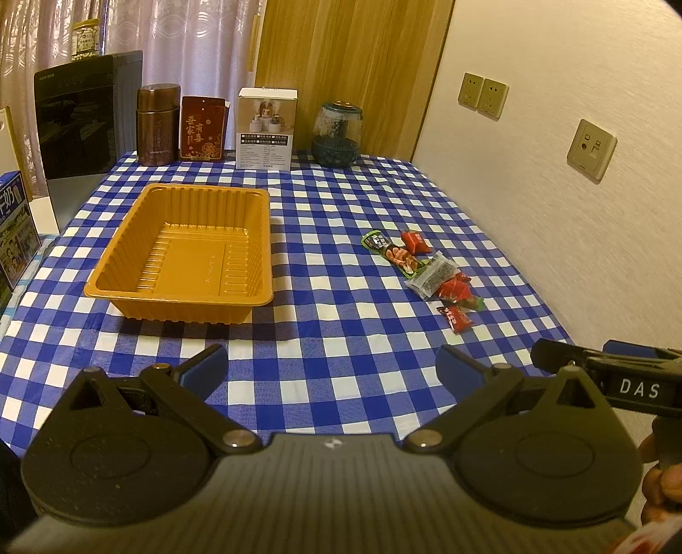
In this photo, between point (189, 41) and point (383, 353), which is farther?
point (189, 41)

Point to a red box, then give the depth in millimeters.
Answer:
[203,128], 668 millimeters

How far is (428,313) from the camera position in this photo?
442 mm

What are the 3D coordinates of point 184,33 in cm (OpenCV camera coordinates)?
(-73.7, -118.8, 113.5)

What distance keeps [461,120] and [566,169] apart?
0.360 meters

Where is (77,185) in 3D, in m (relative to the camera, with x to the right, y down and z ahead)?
(-0.843, -0.280, 0.780)

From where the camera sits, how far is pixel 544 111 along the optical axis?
0.466m

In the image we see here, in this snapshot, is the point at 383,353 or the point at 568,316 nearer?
the point at 383,353

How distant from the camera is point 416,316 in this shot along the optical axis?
0.433m

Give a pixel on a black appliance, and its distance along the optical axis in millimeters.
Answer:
[81,115], 651 millimeters

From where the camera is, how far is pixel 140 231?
40.9 centimetres

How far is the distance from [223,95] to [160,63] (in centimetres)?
40.5

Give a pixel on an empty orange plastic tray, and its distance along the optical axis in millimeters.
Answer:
[128, 281], 359 millimeters

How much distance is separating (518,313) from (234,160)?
734mm

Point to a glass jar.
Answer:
(337, 134)

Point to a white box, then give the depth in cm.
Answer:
(265, 128), 67.2 cm

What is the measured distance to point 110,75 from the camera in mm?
613

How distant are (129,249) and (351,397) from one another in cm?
34.5

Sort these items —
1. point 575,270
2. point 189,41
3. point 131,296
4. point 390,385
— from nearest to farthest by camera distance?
point 131,296, point 390,385, point 575,270, point 189,41

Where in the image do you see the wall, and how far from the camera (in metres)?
(576, 192), 0.429 metres

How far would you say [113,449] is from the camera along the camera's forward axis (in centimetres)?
4.7

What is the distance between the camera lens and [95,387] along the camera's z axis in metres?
0.070

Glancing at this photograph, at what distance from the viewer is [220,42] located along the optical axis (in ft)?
3.944
